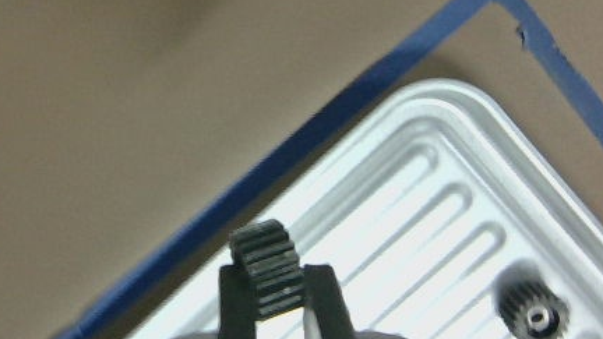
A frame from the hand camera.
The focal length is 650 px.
If the camera were level and pointing due south, would the white ridged tray at (x=436, y=196) be toward the east or west?
Options: east | west

west

If the photo were rotated 360 degrees, which side would the white ridged tray at (x=436, y=196) end up on, left or right?
Options: left | right

right

